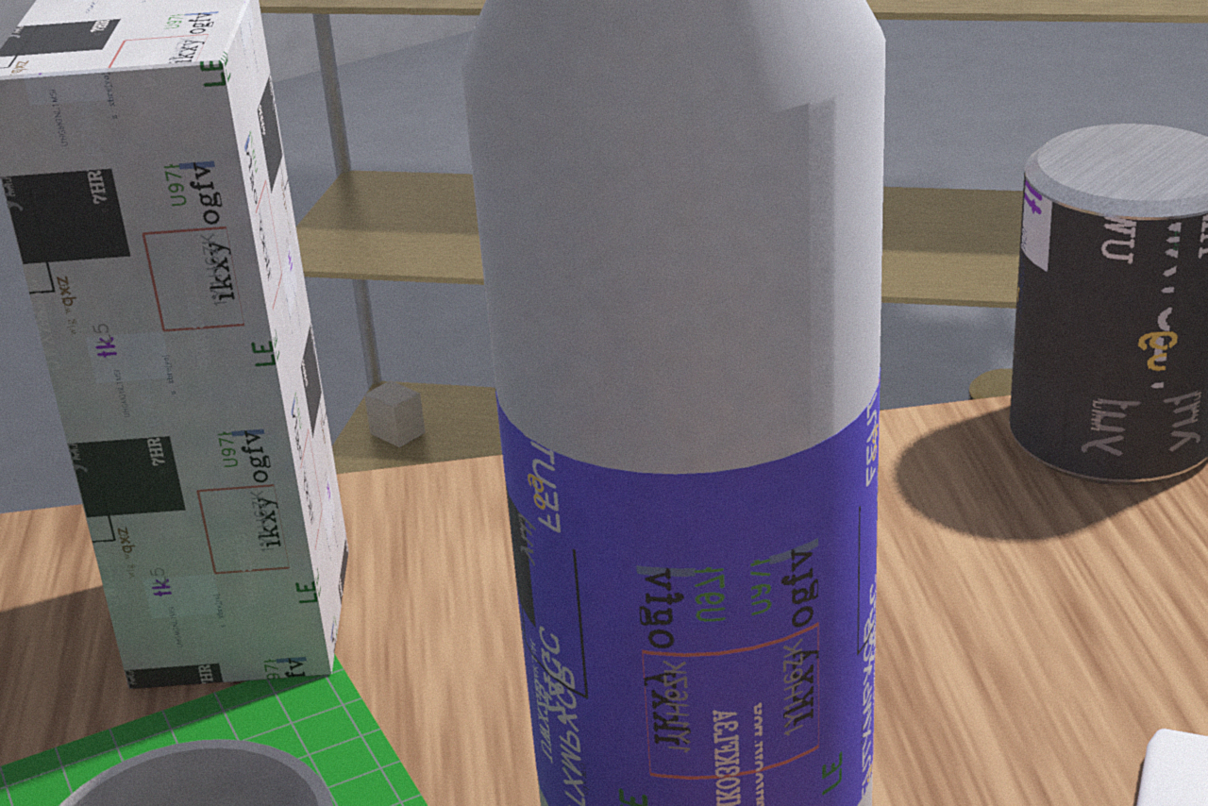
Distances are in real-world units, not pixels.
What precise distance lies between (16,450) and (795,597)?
83.55 inches

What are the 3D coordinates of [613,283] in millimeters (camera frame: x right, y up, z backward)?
(2, 24, -355)

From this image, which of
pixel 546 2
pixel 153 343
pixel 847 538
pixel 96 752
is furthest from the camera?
pixel 96 752

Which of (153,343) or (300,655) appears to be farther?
(300,655)

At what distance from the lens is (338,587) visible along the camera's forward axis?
0.598m

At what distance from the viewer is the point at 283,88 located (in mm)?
3484

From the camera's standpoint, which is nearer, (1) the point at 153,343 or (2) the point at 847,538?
(2) the point at 847,538

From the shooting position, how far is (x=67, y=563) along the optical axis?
2.085ft

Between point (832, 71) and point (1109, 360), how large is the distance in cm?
29.6

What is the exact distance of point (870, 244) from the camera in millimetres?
375

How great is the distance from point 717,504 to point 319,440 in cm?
23.3

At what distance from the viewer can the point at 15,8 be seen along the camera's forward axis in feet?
10.463

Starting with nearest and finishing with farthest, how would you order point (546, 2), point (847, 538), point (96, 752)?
point (546, 2) → point (847, 538) → point (96, 752)

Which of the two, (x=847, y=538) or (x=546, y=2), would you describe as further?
(x=847, y=538)

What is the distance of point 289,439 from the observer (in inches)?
20.71

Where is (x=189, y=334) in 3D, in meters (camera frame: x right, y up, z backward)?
(-0.117, 0.019, -0.507)

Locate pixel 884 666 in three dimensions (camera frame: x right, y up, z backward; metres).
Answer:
(0.087, -0.082, -0.559)

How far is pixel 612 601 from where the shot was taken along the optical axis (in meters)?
0.397

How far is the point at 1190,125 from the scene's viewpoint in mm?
3049

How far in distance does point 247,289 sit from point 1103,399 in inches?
11.66

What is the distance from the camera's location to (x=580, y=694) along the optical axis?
419 mm

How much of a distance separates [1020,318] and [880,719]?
0.172 meters

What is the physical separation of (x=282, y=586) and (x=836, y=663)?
0.670 ft
